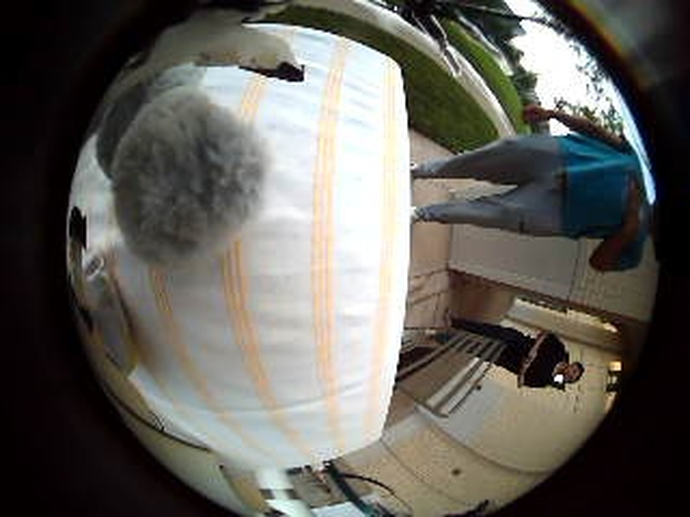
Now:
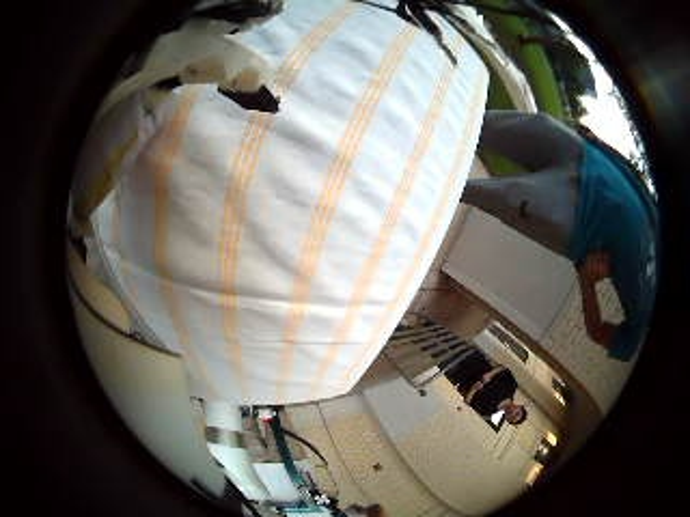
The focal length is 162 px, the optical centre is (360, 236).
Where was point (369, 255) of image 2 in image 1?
[317, 361]
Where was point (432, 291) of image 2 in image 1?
[448, 291]
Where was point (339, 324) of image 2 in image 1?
[325, 407]
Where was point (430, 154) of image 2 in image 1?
[339, 234]
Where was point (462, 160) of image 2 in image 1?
[395, 207]
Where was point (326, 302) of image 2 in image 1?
[300, 400]
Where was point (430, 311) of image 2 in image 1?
[453, 309]
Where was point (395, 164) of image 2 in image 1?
[295, 276]
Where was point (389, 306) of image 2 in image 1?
[371, 380]
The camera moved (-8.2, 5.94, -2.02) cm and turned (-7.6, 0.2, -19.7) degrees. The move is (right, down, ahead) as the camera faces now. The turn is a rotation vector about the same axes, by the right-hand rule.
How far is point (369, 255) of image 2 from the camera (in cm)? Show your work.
Same point in image 1: (317, 361)
Lens distortion: too large to triangulate
Depth ≈ 15.5 cm
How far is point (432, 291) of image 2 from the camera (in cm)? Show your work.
Same point in image 1: (448, 291)
Lens distortion: too large to triangulate
Depth ≈ 166.3 cm
